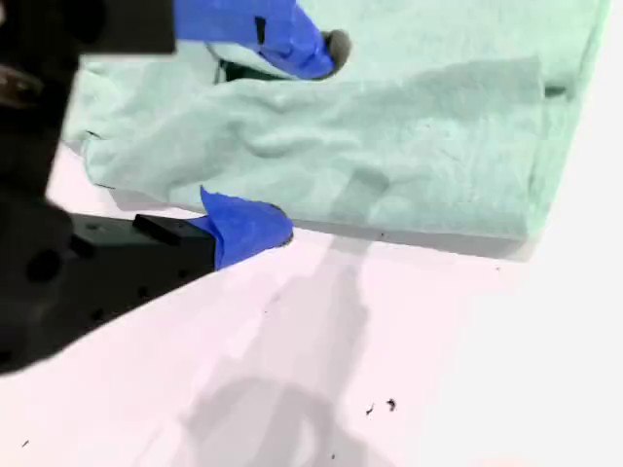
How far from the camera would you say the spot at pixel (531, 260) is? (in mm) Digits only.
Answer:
141
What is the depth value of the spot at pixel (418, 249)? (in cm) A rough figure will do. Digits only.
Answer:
16
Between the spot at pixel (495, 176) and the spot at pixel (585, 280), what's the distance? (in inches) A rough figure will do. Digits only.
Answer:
2
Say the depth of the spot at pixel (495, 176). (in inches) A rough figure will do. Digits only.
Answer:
6
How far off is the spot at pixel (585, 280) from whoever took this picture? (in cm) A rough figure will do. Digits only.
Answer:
13
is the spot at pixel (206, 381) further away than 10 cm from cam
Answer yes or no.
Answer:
Yes.
